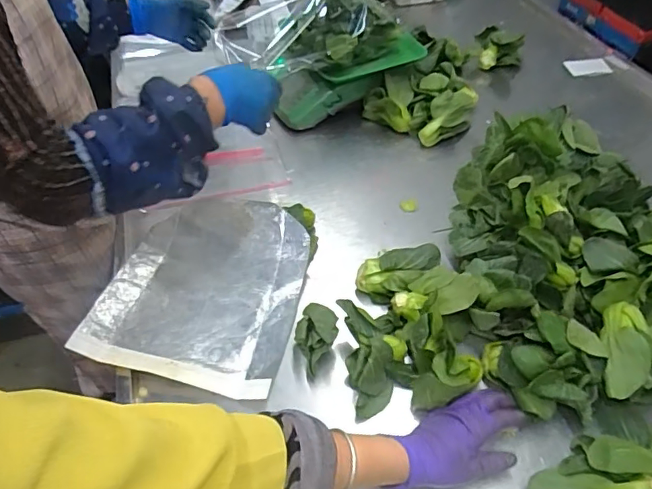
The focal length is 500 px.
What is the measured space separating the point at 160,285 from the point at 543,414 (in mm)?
530

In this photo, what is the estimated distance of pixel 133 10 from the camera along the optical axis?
2.875ft

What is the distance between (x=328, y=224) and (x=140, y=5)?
1.665ft

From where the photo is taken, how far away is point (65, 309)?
2.520ft

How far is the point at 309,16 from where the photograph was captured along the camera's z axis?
88.4cm

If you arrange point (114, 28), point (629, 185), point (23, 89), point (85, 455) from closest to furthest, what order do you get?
point (85, 455) → point (23, 89) → point (629, 185) → point (114, 28)

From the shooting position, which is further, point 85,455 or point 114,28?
point 114,28

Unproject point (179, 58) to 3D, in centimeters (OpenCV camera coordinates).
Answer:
(-33.9, -42.8, 114.2)

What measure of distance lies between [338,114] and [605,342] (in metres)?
0.63

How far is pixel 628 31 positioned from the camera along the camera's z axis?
167.5 centimetres

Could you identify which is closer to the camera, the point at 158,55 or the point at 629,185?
the point at 629,185

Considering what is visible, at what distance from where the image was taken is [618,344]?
1.910ft

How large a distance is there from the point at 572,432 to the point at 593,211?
0.903 feet

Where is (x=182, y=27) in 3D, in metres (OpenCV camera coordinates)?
(-0.276, -0.414, 0.951)

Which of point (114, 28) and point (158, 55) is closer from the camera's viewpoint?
point (114, 28)

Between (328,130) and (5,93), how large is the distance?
62.8 cm

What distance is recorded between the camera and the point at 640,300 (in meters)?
0.66

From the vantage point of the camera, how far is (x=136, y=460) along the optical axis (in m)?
0.27

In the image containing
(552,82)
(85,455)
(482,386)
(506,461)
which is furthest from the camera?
(552,82)

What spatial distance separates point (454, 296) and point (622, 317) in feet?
0.61

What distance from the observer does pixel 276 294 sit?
723mm

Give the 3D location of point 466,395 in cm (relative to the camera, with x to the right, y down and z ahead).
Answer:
(16.2, 17.6, 59.6)

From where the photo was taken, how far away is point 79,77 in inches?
27.59
